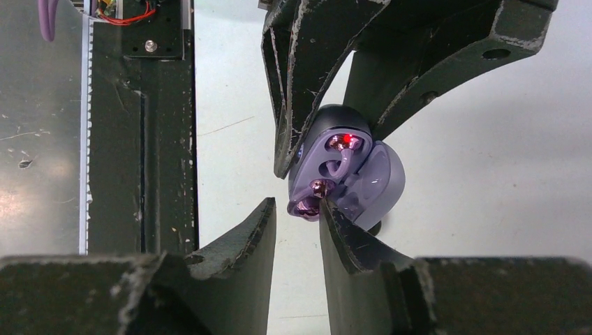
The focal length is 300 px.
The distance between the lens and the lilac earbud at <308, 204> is 15.4 cm.
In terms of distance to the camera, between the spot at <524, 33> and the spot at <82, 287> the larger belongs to the spot at <524, 33>.
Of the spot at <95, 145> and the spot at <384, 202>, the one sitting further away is the spot at <95, 145>.
